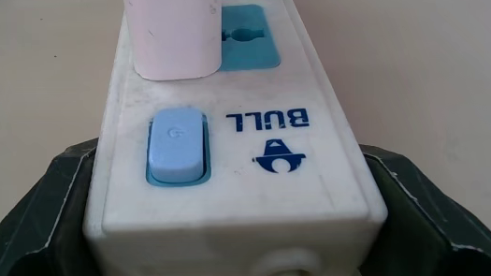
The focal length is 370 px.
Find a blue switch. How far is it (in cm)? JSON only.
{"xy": [176, 152], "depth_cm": 7.2}
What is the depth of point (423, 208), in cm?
6.3
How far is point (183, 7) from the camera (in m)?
0.081
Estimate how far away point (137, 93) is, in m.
0.088
